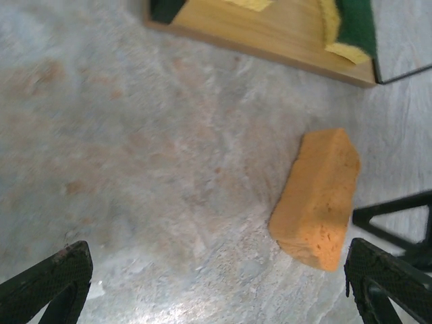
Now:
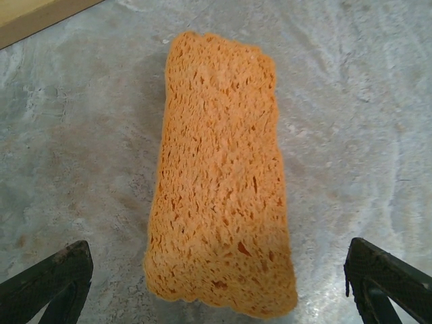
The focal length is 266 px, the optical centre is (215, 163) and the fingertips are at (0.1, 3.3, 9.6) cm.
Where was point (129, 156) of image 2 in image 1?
[276, 160]
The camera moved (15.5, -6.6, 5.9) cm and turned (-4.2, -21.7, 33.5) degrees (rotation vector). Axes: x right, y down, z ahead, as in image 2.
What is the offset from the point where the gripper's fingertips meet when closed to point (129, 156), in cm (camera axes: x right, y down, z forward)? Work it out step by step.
Same point in image 1: (276, 160)
Lens distortion: small
Without the rotation = (276, 160) rotated by (4.2, 21.7, -33.5) degrees = (372, 67)
Parallax in x = 372 - 129 = 243 px
Pixels from centre = 372 - 215 = 157 px
Depth = (focal length · move right - pixels from centre · move ahead) / parallax = (266 · 15.5 - 157 · 5.9) / 243 = (4123 - 926.3) / 243 = 3196.7 / 243 = 13.2 cm
Right of the camera = (x - centre x) · depth / focal length = (129 - 215) · 13.2 / 266 = -4.3 cm
Down from the camera = (y - centre y) · depth / focal length = (156 - 163) · 13.2 / 266 = -0.3 cm
Offset = (right, down, depth) - fingertips = (-4.3, -0.3, 13.2) - (0.1, 3.3, 9.6) = (-4.4, -3.6, 3.6) cm
Between the fingers? no
